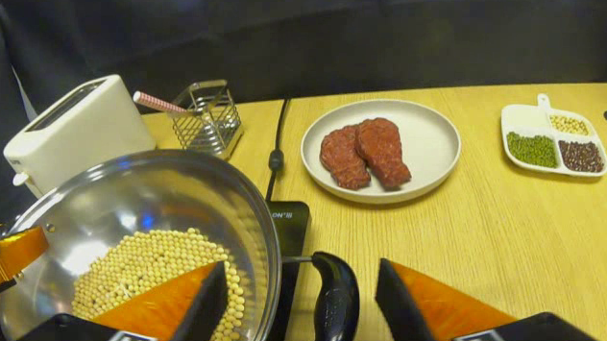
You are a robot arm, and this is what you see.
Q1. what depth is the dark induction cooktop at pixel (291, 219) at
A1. The picture puts the dark induction cooktop at pixel (291, 219) at a depth of 272 mm.

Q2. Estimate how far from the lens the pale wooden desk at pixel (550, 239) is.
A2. The camera sees the pale wooden desk at pixel (550, 239) at a depth of 242 mm.

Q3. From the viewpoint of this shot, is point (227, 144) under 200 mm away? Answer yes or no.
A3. No

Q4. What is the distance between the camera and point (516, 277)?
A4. From where the picture was taken, point (516, 277) is about 229 mm away.

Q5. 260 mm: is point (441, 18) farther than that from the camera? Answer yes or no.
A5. Yes

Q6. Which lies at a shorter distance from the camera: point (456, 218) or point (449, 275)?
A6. Between point (456, 218) and point (449, 275), the one closer to the camera is point (449, 275).

